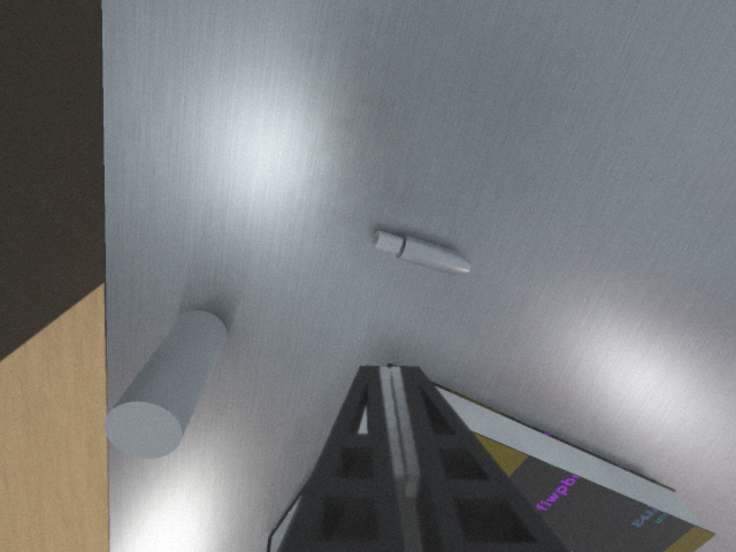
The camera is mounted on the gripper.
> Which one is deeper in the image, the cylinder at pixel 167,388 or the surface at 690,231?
The surface at 690,231
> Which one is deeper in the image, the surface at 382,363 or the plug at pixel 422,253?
The surface at 382,363
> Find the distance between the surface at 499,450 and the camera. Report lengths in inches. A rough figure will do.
8 inches
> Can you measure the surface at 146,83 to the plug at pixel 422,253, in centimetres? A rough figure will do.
14 centimetres
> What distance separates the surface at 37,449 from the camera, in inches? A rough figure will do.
41 inches
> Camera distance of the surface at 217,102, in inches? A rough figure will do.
6 inches
